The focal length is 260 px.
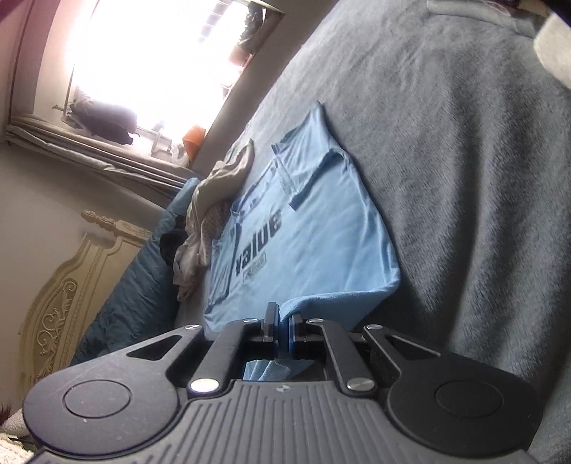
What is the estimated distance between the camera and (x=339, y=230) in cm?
29.9

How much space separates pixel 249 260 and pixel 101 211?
181.5cm

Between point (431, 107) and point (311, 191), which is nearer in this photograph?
point (431, 107)

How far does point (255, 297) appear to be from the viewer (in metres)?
0.436

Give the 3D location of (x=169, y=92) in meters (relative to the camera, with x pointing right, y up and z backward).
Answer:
(-1.140, 1.533, -2.188)

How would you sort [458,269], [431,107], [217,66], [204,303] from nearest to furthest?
[458,269], [431,107], [204,303], [217,66]

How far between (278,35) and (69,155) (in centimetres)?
181.4

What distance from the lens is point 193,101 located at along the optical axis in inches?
90.37

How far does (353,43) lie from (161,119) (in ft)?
8.403

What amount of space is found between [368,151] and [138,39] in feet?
8.873

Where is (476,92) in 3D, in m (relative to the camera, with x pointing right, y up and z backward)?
(0.178, 0.141, -0.166)

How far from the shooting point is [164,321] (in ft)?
3.176

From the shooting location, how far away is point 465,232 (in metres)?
0.166

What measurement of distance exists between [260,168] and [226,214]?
20.4 cm

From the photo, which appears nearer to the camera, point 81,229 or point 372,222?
point 372,222

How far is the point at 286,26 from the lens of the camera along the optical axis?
128.7 cm

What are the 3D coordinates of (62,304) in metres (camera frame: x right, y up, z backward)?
(-1.302, -0.351, -1.147)

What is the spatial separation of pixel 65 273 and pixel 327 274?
171.3 cm

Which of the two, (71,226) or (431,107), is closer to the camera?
(431,107)

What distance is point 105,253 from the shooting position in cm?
153.0

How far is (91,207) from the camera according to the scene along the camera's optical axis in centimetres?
166.6

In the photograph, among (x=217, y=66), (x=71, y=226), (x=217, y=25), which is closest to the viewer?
(x=71, y=226)

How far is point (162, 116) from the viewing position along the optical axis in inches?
92.92
